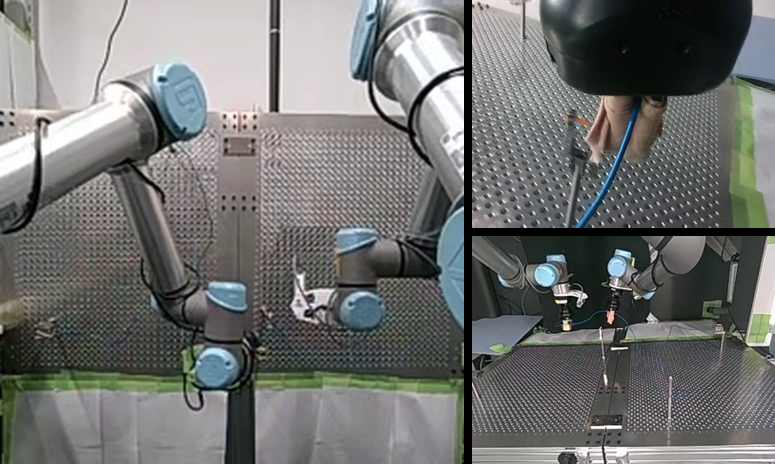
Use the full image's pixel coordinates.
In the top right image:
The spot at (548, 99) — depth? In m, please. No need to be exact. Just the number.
0.54
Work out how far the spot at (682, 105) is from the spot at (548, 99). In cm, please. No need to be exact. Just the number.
28
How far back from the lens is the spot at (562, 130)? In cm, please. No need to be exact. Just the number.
47
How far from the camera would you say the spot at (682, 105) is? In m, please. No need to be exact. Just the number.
0.62
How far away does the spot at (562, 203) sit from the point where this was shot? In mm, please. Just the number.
352
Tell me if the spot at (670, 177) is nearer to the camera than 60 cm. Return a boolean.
True
